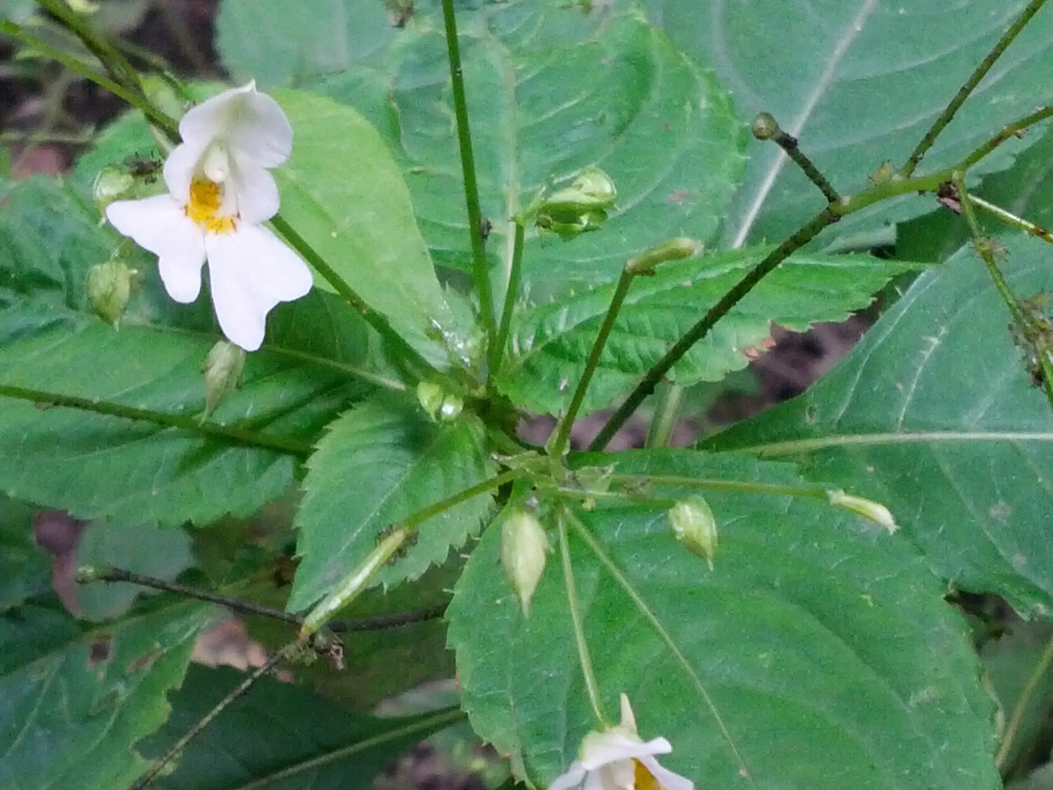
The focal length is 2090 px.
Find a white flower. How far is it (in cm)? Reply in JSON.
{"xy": [222, 213], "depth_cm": 15.0}
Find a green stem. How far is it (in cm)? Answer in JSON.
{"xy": [1012, 33], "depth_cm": 13.1}
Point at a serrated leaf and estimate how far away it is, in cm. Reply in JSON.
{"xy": [82, 359], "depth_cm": 17.3}
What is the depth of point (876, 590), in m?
0.156
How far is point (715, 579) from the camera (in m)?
0.158
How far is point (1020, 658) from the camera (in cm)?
23.3
